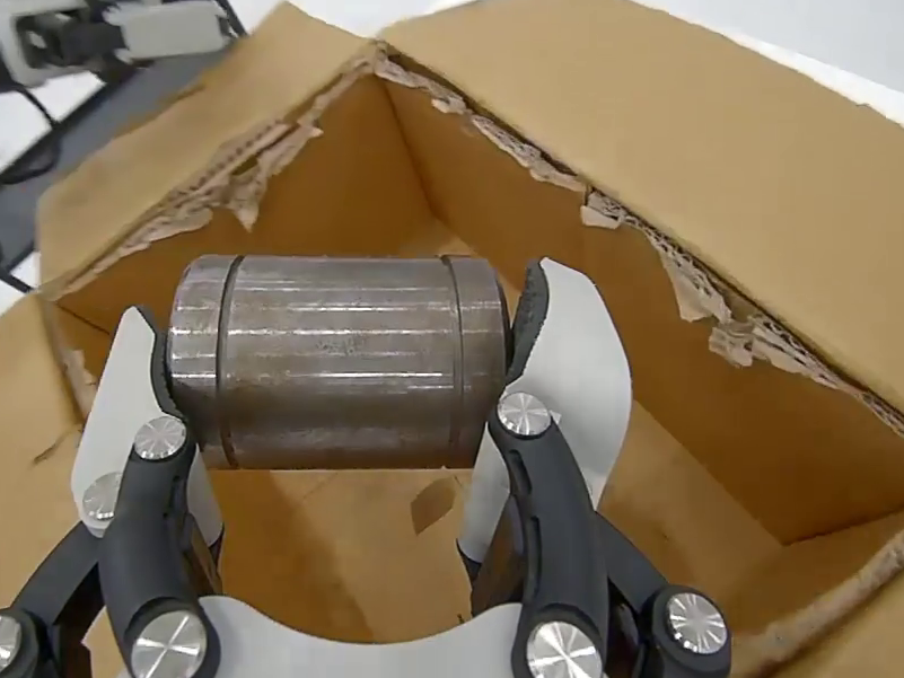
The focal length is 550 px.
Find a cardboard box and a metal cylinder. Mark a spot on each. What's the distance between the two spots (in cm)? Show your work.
Cardboard box: at (860, 339), depth ≈ 15.5 cm
Metal cylinder: at (298, 363), depth ≈ 10.6 cm
Offset across the image ≈ 16.4 cm
Depth offset = 15.5 − 10.6 = 4.9 cm
Distance = √(offset across the image² + depth offset²) = √(16.4² + 4.9²) = 17.1 cm
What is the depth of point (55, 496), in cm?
21.8
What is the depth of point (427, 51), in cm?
28.0
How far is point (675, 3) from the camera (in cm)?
136.2
